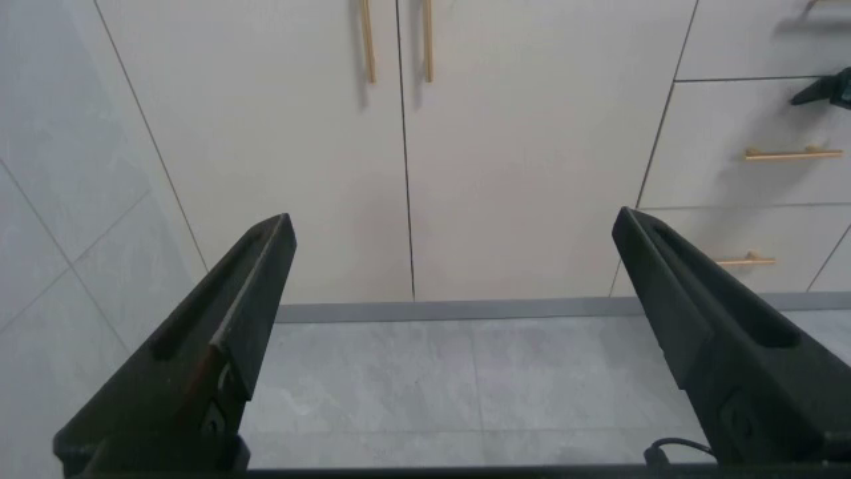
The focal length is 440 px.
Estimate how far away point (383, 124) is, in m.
0.684
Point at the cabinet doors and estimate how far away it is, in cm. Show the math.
Position in the image: (398, 133)
Opposite edges: (161, 155), (403, 141)
Size in pixels = √((403 - 161)² + (155 - 141)²) = 242 px
Real size ≈ 39.9 cm
Distance = focal length × real size / size in pixels = 440 × 39.9 / 242 = 72.5 cm
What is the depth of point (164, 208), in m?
0.771
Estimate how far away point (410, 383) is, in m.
0.899
